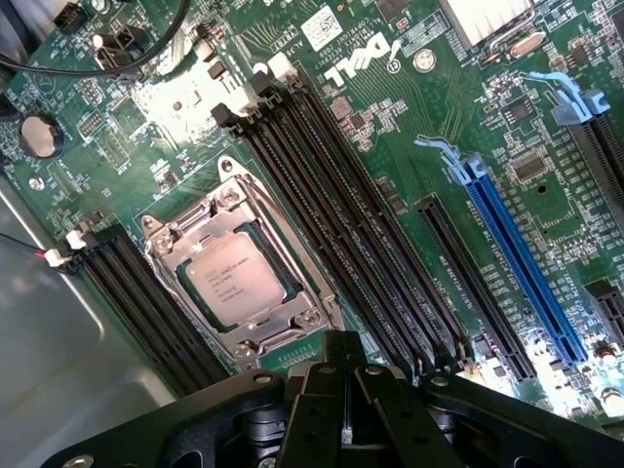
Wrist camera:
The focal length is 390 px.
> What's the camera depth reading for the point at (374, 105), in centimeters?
15.4 centimeters.
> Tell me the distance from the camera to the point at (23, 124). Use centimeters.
19.3 centimeters.
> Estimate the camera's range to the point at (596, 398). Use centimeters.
17.0 centimeters.
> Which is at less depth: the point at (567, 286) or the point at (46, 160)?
The point at (567, 286).
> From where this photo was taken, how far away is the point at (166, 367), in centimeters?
22.5 centimeters.
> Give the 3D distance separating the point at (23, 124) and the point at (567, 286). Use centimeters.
26.7 centimeters.
